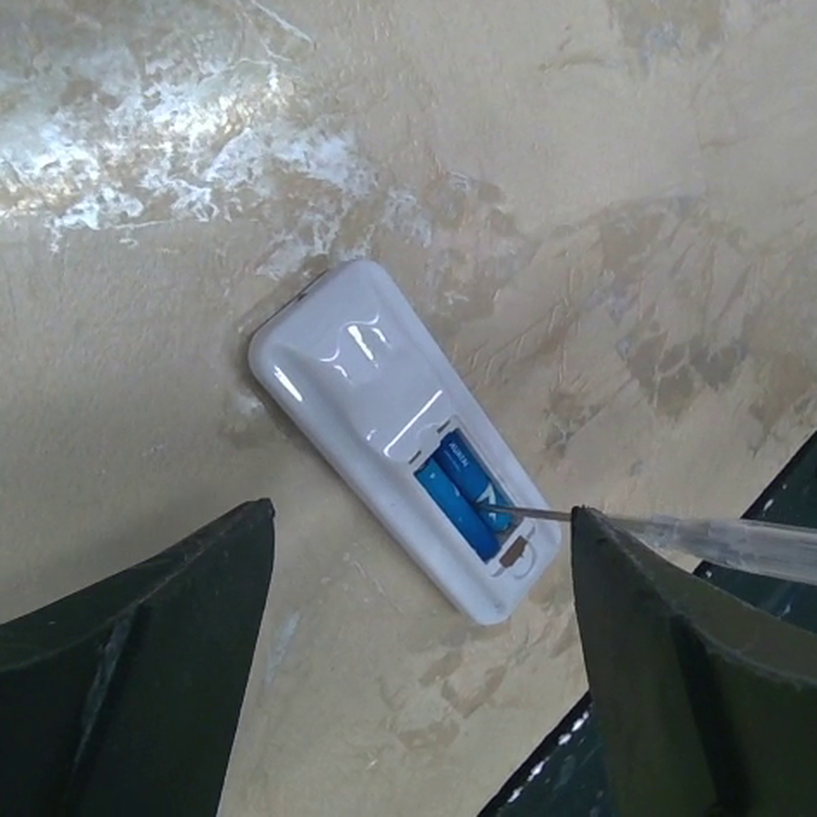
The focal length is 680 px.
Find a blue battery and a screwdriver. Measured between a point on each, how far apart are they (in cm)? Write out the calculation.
Blue battery: pixel (436, 481), depth ~ 21.1 cm
Screwdriver: pixel (804, 557), depth ~ 14.5 cm
Offset across the image ~ 8.2 cm
Depth offset = 21.1 - 14.5 = 6.6 cm
Straight-line distance = sqrt(offset across the image**2 + depth offset**2) = sqrt(8.2**2 + 6.6**2) = 10.5 cm
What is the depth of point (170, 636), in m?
0.10
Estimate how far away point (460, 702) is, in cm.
25.1
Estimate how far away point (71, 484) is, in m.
0.17
